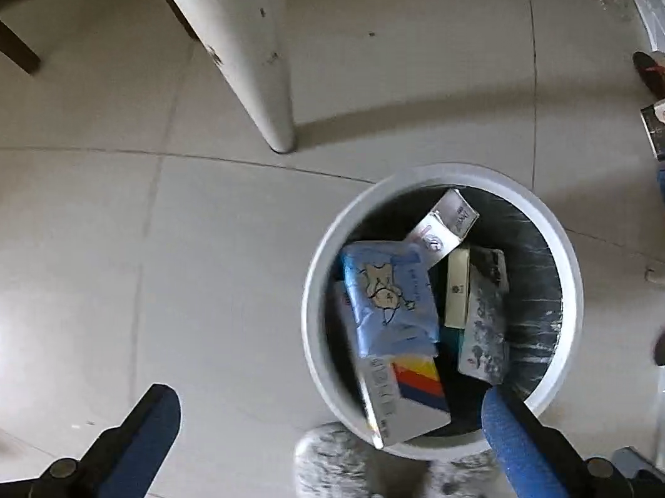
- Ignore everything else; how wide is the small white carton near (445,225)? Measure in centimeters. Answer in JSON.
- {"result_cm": 3.6}
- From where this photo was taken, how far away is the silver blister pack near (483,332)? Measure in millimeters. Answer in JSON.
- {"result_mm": 334}
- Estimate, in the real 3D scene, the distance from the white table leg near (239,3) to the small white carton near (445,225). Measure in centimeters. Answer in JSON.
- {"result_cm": 21.6}
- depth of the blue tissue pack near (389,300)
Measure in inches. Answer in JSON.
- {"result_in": 11.3}
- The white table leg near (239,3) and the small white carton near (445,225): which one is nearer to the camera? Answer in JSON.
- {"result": "white table leg"}
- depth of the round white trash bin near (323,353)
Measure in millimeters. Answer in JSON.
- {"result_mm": 291}
